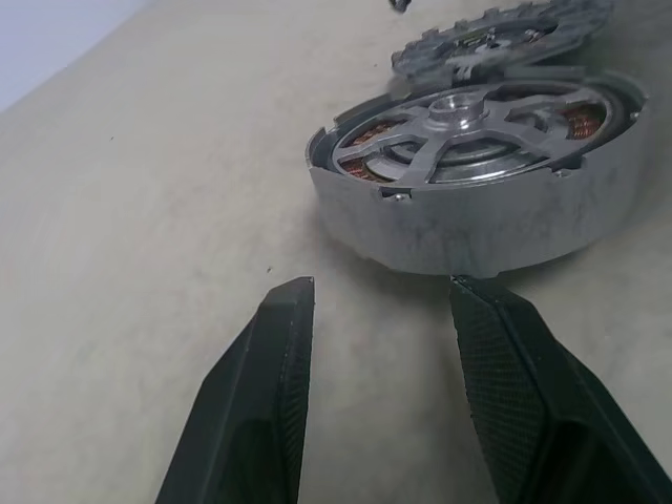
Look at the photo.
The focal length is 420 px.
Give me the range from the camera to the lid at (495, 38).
Looks like 6.5 in.

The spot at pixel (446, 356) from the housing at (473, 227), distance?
That's roughly 1.3 in.

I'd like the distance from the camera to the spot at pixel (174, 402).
Close to 4.8 in.

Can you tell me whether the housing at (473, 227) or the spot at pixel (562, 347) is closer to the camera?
That's the spot at pixel (562, 347).

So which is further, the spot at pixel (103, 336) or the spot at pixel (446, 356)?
The farther one is the spot at pixel (103, 336).

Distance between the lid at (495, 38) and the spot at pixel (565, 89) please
approx 2.0 in

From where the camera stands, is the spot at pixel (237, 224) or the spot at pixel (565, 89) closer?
The spot at pixel (565, 89), by the look of it.

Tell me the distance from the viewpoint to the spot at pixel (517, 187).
About 3.3 in from the camera.

